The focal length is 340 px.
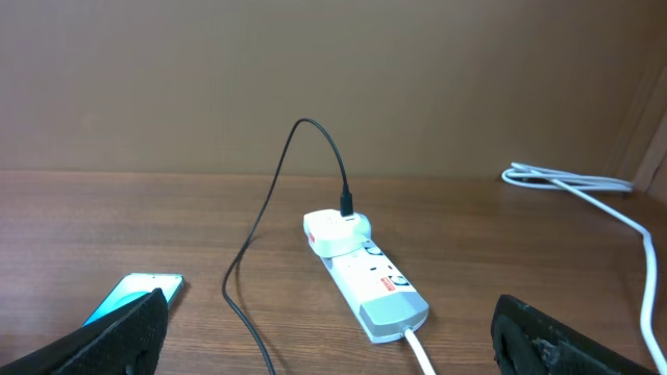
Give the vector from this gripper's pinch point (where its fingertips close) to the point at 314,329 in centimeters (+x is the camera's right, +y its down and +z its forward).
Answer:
(-1.5, 10.1, 22.5)

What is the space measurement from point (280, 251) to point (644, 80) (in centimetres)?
66.6

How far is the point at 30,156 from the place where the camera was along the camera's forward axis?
25.63 inches

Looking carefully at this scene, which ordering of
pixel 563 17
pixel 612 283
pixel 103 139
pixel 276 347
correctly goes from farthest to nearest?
1. pixel 103 139
2. pixel 563 17
3. pixel 612 283
4. pixel 276 347

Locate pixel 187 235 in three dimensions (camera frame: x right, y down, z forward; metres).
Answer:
(-0.195, 0.067, 0.459)

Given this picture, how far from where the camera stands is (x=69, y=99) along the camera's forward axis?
60.1 cm

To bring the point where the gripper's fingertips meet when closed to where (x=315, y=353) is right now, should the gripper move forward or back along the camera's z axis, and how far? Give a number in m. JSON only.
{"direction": "forward", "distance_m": 0.202}

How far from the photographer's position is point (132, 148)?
25.19 inches

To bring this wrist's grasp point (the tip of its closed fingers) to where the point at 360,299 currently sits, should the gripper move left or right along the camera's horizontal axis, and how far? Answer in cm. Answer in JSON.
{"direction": "right", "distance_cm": 2.9}

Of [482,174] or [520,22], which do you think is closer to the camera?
[520,22]

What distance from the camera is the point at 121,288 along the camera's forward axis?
0.354 m

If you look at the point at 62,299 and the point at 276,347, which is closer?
the point at 276,347

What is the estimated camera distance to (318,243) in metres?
0.373

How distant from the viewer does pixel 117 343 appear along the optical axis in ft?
0.239

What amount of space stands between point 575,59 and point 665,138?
0.730ft

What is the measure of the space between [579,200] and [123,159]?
0.836m

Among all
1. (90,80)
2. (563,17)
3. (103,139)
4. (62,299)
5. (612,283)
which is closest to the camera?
(62,299)

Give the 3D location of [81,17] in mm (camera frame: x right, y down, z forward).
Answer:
(-402, -274, 541)

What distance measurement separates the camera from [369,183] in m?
0.621

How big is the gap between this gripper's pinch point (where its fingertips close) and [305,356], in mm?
230

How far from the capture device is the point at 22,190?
0.577 m

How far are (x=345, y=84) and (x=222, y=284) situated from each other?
381mm

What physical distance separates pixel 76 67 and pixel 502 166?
787mm

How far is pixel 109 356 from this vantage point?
71mm

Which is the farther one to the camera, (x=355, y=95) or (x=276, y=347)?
(x=355, y=95)

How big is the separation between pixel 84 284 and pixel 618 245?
668 mm

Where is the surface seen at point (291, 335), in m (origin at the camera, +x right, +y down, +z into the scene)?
(-0.036, 0.139, 0.313)
